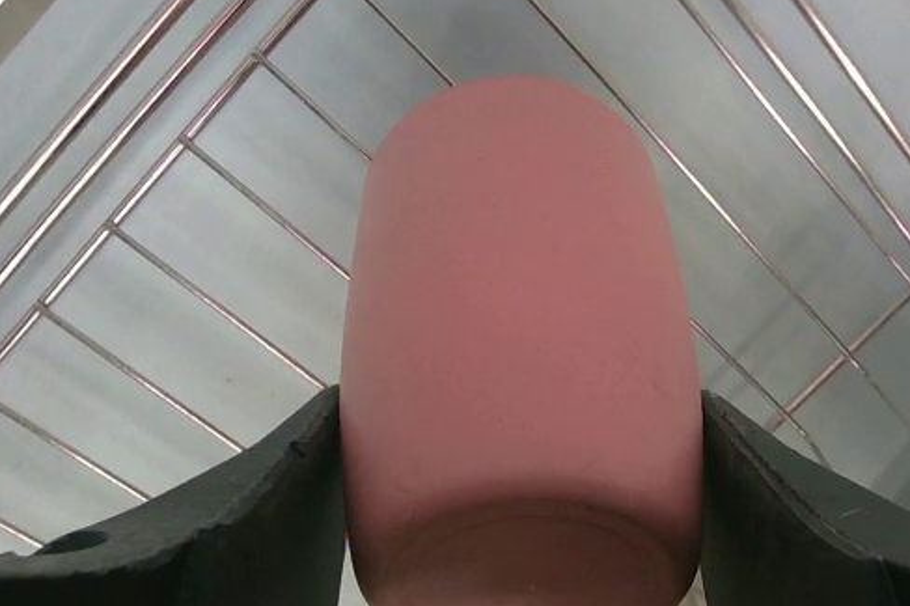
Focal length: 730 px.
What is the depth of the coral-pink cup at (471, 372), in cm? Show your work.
Physical size ~ 6.0 cm
Edges: (341, 379), (697, 362)
Size in the image = sqrt((697 - 341)**2 + (379 - 362)**2) = 356 px
Depth = focal length * physical size / size in the image = 730 * 6.0 / 356 = 12.3 cm
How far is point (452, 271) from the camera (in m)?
0.12
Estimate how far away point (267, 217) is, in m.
0.22
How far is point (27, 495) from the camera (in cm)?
23.2
